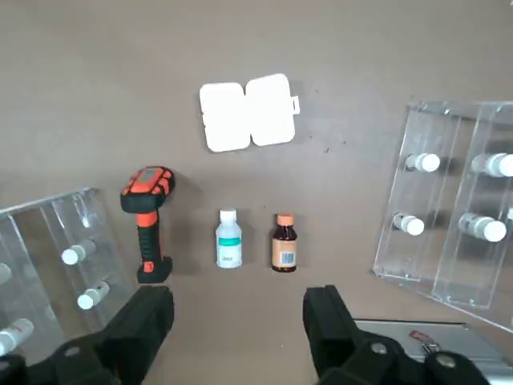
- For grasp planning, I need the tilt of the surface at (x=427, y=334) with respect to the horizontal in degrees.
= 87
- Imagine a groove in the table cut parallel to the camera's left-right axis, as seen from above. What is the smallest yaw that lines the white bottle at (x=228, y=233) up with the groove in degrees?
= 89
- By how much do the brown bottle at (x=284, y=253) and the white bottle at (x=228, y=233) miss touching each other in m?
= 0.053
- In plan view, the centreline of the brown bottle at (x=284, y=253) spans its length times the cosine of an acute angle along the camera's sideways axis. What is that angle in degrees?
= 88
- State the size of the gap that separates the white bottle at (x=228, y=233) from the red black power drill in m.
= 0.075
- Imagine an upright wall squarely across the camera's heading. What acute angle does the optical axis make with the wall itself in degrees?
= 8
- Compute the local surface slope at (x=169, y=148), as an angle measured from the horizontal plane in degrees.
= 0
